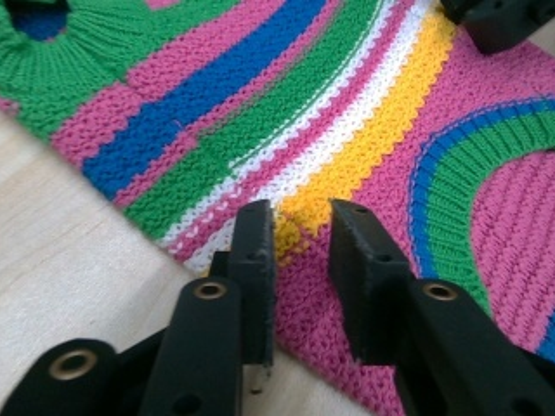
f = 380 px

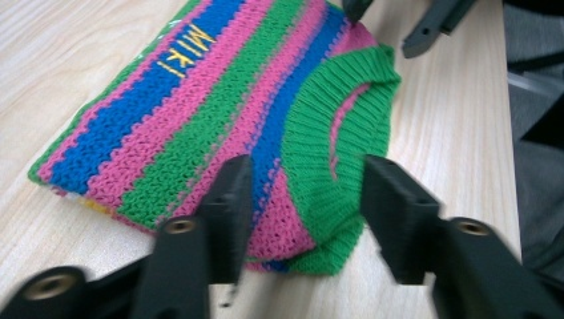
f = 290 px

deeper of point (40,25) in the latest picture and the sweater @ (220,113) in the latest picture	point (40,25) in the latest picture
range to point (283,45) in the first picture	5.6 in
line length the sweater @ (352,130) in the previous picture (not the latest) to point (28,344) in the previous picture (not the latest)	4.7 in
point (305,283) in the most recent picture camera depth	4.7 in
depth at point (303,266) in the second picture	4.7 in
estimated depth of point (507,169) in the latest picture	6.2 in
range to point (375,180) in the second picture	3.4 in
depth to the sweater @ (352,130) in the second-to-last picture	5.3 in
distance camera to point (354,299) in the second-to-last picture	3.1 in
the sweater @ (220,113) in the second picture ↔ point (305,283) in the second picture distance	3.2 in
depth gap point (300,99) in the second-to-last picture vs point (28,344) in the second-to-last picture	1.4 in
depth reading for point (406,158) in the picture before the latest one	5.3 in
